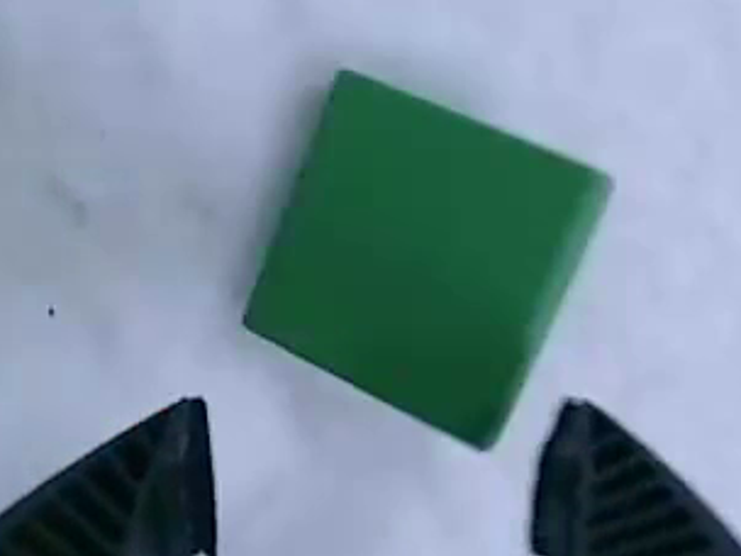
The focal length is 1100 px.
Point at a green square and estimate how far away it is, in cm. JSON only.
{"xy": [432, 235], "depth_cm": 13.6}
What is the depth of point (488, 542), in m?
0.156
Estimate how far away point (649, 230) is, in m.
0.146
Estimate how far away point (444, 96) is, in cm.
14.2
